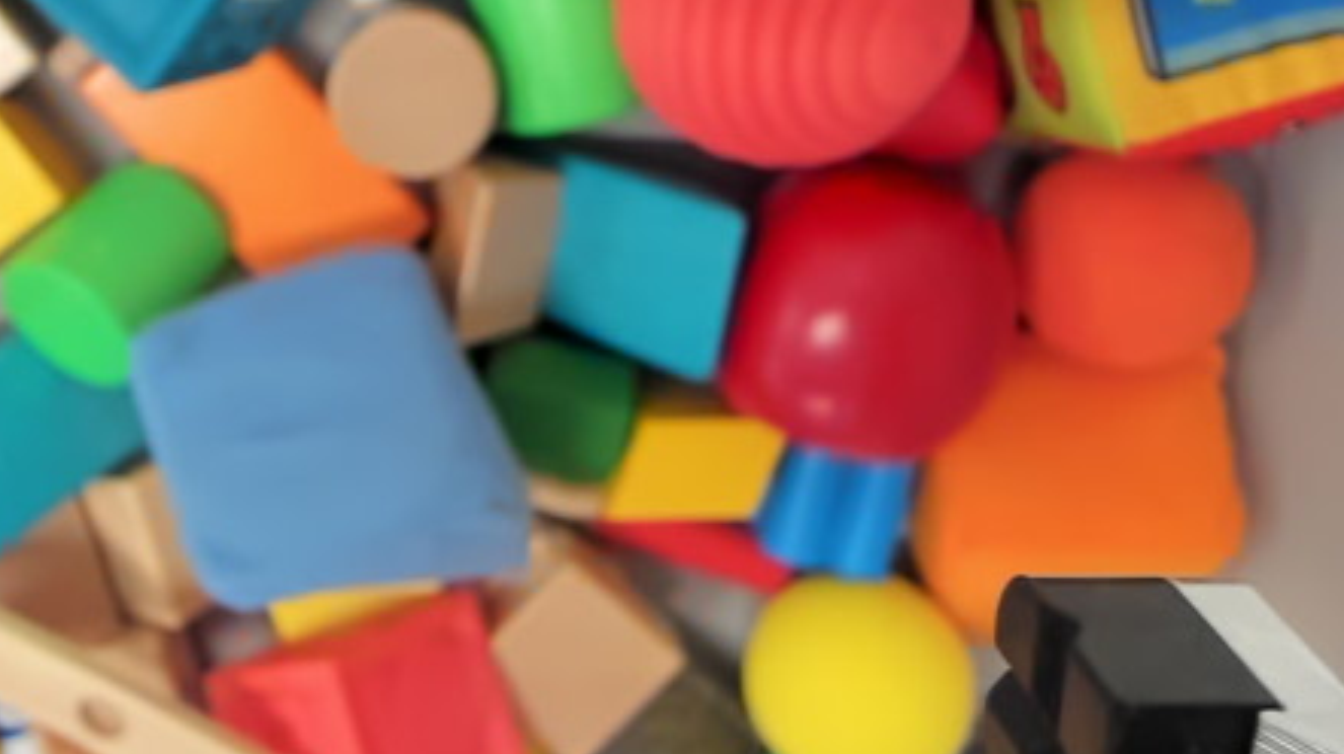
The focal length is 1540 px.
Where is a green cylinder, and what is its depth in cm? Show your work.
Position in the image: (135, 250)
Edge pixels: (41, 349), (192, 182)
Size in pixels = sqrt((192 - 41)^2 + (349 - 182)^2) = 225 px
Actual size ≈ 5.8 cm
Distance = focal length * actual size / size in pixels = 1540 * 5.8 / 225 = 39.7 cm
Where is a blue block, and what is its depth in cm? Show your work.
Position in the image: (329, 448)
Edge pixels: (170, 496), (482, 392)
Size in pixels = sqrt((482 - 170)^2 + (496 - 392)^2) = 329 px
Actual size ≈ 7.5 cm
Distance = focal length * actual size / size in pixels = 1540 * 7.5 / 329 = 35.1 cm
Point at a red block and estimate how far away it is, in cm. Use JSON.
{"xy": [390, 706], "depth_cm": 39.0}
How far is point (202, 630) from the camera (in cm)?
46.3
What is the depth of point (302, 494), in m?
0.348
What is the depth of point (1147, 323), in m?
0.400
